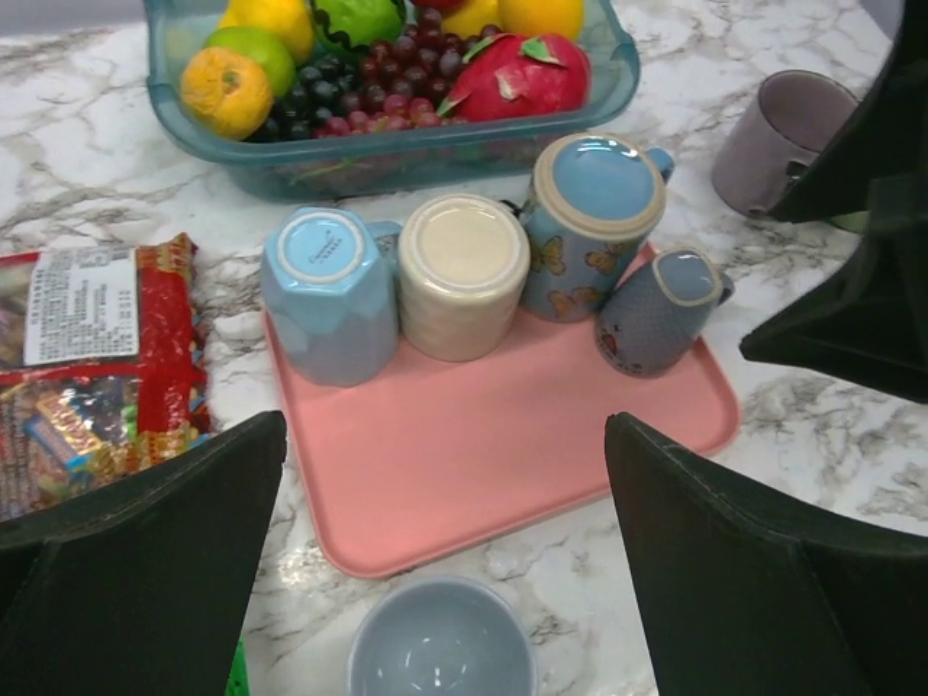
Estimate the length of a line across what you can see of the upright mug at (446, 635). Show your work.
Actual span ≈ 7.7 cm
Edges: (355, 635), (525, 635)
Apparent span = 525 − 355 = 170 px
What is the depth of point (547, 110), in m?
0.430
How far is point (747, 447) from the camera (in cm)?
41.1
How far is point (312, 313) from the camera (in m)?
0.314
